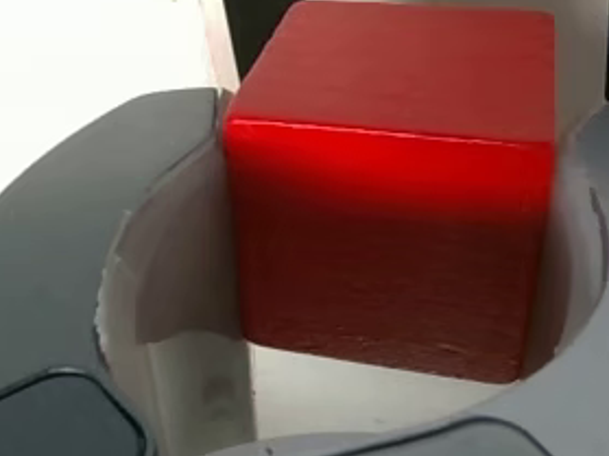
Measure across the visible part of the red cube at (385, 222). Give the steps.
True size ≈ 5.5 cm
Edge pixels: (379, 366), (396, 4)
Size in pixels = √((396 − 379)² + (366 − 4)²) = 362 px
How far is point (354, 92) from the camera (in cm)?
11.1
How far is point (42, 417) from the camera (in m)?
0.070
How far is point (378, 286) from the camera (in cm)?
11.4
